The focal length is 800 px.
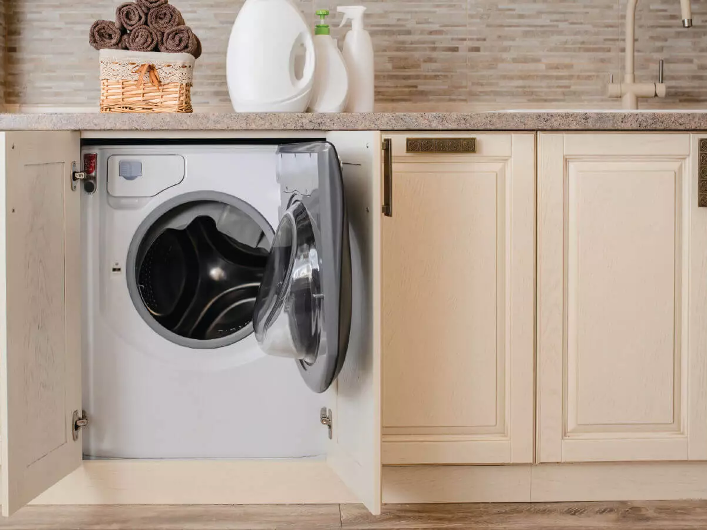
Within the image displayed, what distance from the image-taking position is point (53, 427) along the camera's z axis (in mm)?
1607

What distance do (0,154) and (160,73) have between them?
510mm

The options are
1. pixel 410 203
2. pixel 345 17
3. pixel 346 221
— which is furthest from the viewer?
pixel 345 17

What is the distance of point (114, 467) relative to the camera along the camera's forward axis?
5.81 feet

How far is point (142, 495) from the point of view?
179 centimetres

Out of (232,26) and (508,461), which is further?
(232,26)

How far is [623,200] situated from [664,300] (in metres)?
0.24

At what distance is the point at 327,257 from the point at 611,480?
0.90m

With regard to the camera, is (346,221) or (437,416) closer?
(346,221)

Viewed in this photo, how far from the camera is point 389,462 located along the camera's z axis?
5.78ft

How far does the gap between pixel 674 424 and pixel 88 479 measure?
1.30 m

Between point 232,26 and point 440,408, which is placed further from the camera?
point 232,26

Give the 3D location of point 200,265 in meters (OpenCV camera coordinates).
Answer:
(-0.35, 0.00, 1.81)

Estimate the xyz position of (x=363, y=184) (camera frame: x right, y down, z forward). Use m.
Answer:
(0.02, -0.15, 1.47)

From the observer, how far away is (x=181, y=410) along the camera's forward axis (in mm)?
1768

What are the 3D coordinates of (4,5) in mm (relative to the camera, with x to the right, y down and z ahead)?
(-990, -736, 2259)

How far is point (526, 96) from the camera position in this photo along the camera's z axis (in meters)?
2.32

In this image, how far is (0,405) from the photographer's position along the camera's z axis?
159cm

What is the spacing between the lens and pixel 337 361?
1.48 m

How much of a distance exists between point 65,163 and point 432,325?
0.84 metres

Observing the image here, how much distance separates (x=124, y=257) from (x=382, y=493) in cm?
76

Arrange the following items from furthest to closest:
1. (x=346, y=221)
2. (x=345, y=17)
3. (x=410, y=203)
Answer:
(x=345, y=17), (x=410, y=203), (x=346, y=221)

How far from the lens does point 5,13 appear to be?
2259 mm
